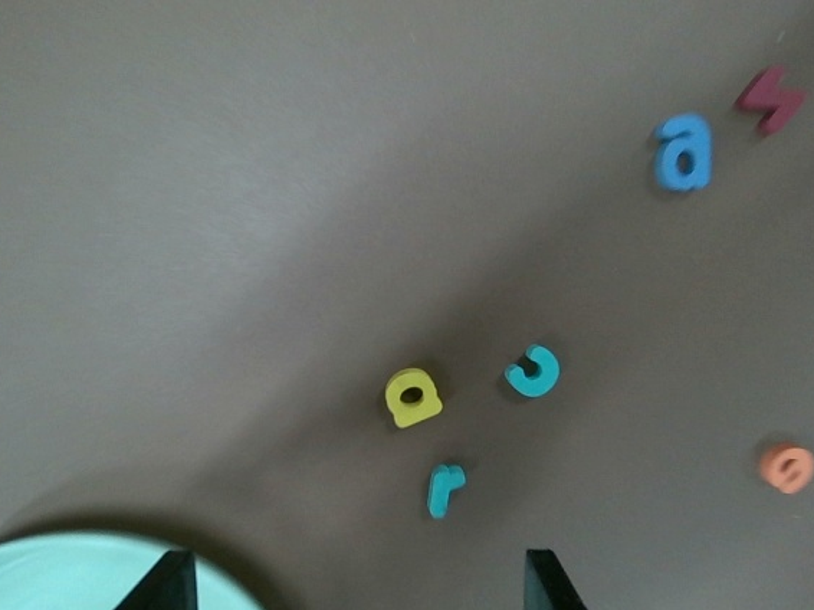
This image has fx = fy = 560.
- wrist-cam vertical offset from the tool axis to the round pale mint-green plate located at 16,590: 59mm down
- the round pale mint-green plate located at 16,590 ahead of fingertips along the gripper's axis: 92mm
- the round pale mint-green plate located at 16,590 horizontal side vs hand: left
